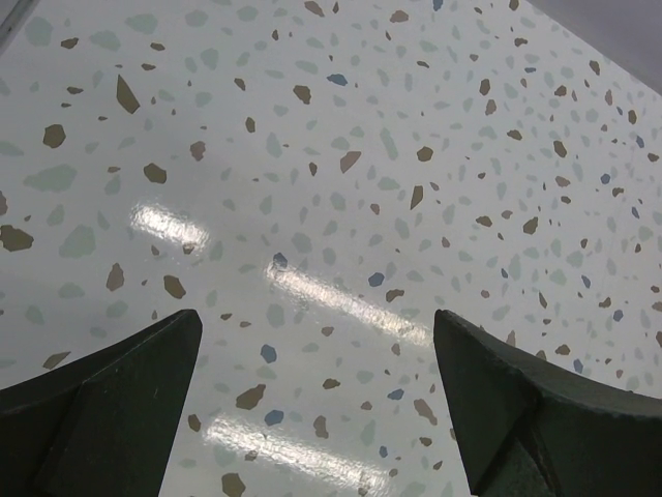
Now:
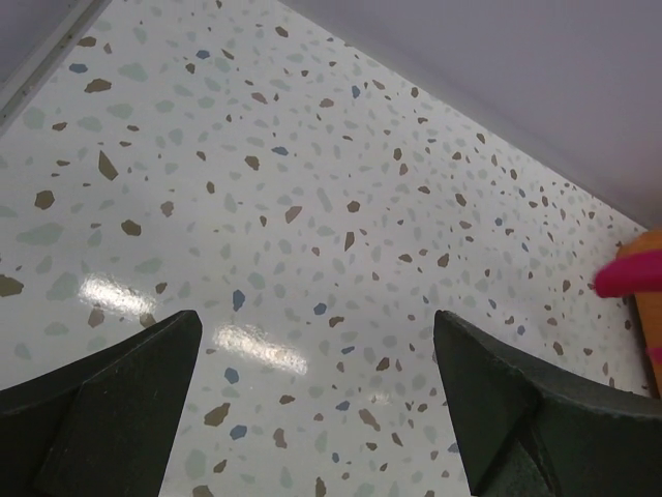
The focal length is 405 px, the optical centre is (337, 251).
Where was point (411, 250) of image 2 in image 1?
[491, 211]
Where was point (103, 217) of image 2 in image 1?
[123, 160]
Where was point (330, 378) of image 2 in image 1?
[383, 361]
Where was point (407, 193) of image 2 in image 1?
[492, 138]
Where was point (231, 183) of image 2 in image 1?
[275, 120]
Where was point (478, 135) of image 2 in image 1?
[591, 63]
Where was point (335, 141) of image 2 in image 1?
[407, 68]
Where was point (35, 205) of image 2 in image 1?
[44, 142]
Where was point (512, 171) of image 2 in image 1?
[631, 112]
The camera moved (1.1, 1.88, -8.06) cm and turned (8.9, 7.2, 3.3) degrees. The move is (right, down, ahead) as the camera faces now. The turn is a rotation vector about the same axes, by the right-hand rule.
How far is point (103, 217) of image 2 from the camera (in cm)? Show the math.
Same point in image 1: (123, 160)
Lens distortion: small
Without the rotation = (123, 160) rotated by (-8.9, -7.2, -3.3) degrees = (55, 234)
Disparity in x = 55 - 103 = -48 px
Pixels from centre = 55 - 337 = -282 px
Depth = (focal length · move right - pixels from centre · move ahead) / disparity = (405 · 1.1 - (-282) · (-8.06)) / (-48) = (445.5 - 2272.92) / (-48) = -1827.42 / (-48) = 38.1 cm
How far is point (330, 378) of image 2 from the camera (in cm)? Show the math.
Same point in image 1: (383, 361)
Lens distortion: small
Without the rotation = (383, 361) rotated by (-8.9, -7.2, -3.3) degrees = (341, 429)
Disparity in y = 429 - 378 = 51 px
Pixels from centre = 429 - 251 = 178 px
Depth = (focal length · move down - pixels from centre · move ahead) / disparity = (405 · 1.88 - 178 · (-8.06)) / 51 = (761.4 - (-1434.68)) / 51 = 2196.08 / 51 = 43.1 cm
